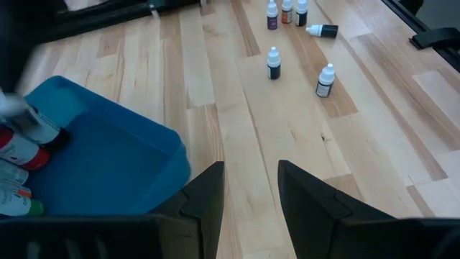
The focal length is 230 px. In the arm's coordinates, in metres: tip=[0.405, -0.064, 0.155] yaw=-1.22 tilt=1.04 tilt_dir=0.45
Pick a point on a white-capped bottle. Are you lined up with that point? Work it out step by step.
White-capped bottle: pixel (326, 75)
Spot straight below the gripper: (269, 248)
Offset right in the picture ≈ 0.091 m
Offset up in the picture ≈ 0.179 m
Picture right, in the arm's axes = (cos(yaw), sin(yaw)) = (cos(-1.22), sin(-1.22)) = (0.344, -0.939)
Picture up, in the arm's axes = (-sin(yaw), cos(yaw)) = (0.939, 0.344)
Move = offset right × picture right + offset up × picture up = 0.091 × (0.344, -0.939) + 0.179 × (0.939, 0.344) = (0.199, -0.024) m
Target = tip + move = (0.405, -0.064) + (0.199, -0.024) = (0.604, -0.088) m
Distance to move = √(0.199² + (-0.024)²) = 0.200 m
Lined up (within 0.02 m)? 0.200 ≥ 0.02, so no
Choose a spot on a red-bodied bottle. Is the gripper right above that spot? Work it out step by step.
Red-bodied bottle: pixel (21, 152)
Spot straight below the gripper: (269, 248)
Offset right in the picture ≈ -0.301 m
Offset up in the picture ≈ 0.110 m
Picture right, in the arm's axes = (cos(yaw), sin(yaw)) = (cos(-1.22), sin(-1.22)) = (0.344, -0.939)
Picture up, in the arm's axes = (-sin(yaw), cos(yaw)) = (0.939, 0.344)
Move = offset right × picture right + offset up × picture up = -0.301 × (0.344, -0.939) + 0.110 × (0.939, 0.344) = (0.000, 0.320) m
Target = tip + move = (0.405, -0.064) + (0.000, 0.320) = (0.405, 0.256) m
Distance to move = √(0.000² + 0.320²) = 0.320 m
Lined up (within 0.02 m)? 0.320 ≥ 0.02, so no
